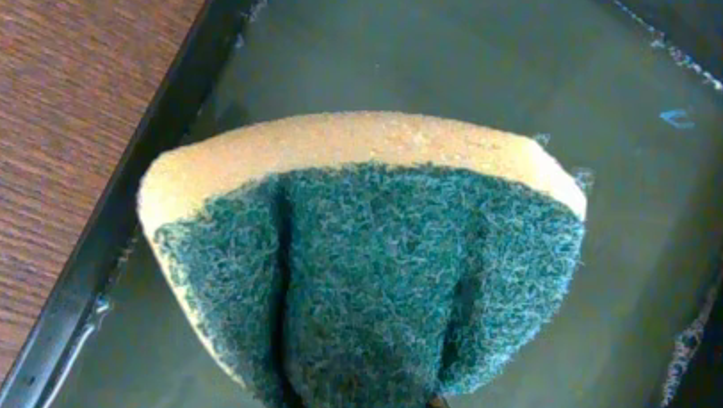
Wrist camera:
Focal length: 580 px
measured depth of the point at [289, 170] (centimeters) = 6.9
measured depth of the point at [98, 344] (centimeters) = 14.2
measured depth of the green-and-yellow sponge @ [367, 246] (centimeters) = 7.1
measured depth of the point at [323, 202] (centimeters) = 7.0
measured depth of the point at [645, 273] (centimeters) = 18.6
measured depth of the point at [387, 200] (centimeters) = 7.0
